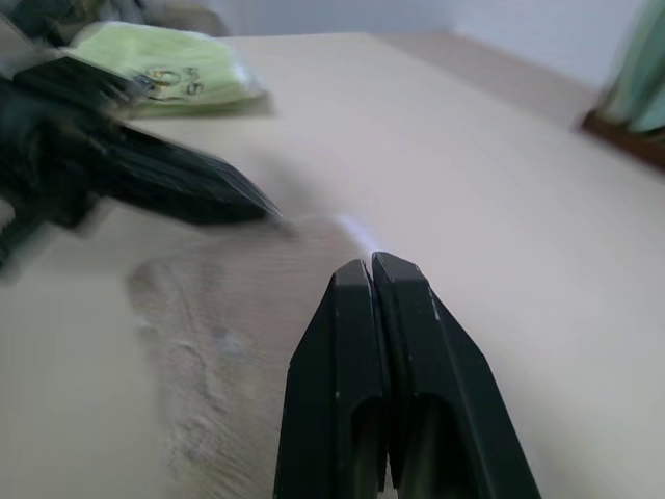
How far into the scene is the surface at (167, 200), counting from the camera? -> approximately 167 millimetres
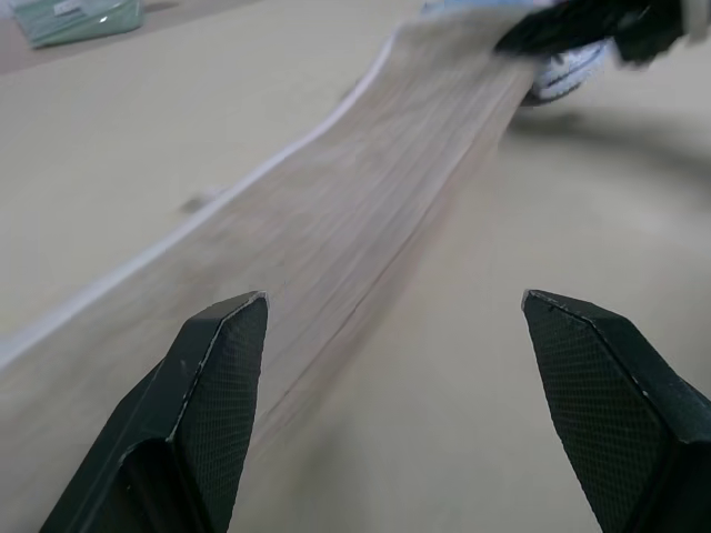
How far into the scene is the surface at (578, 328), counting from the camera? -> approximately 78 millimetres
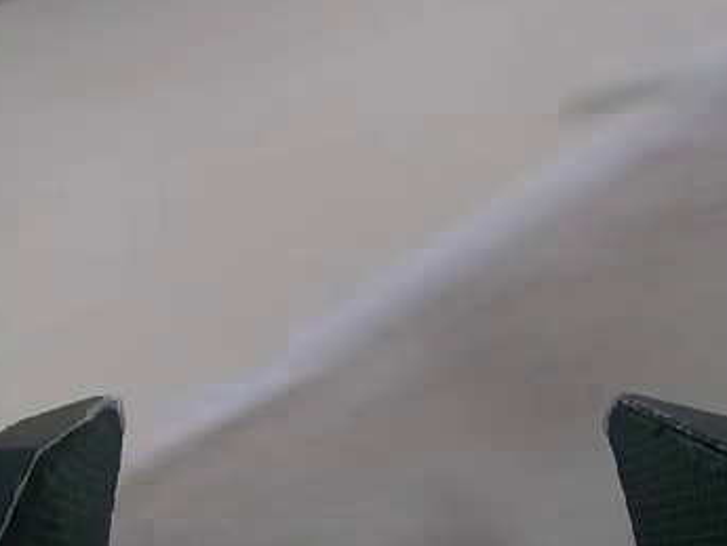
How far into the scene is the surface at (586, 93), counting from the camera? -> approximately 248 millimetres
